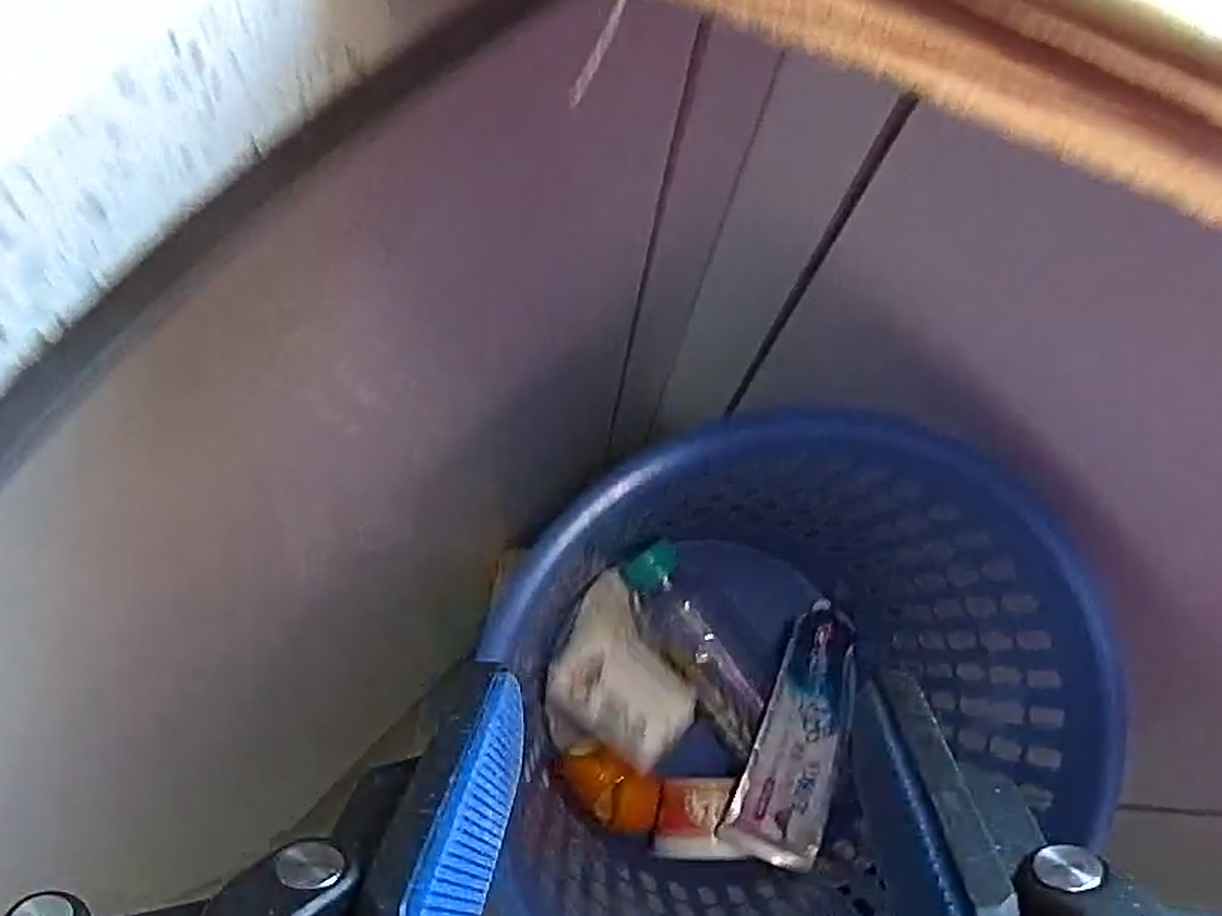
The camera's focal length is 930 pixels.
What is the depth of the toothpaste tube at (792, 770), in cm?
49.6
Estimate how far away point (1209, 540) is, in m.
0.28
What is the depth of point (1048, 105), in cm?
10.7
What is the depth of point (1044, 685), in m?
0.34
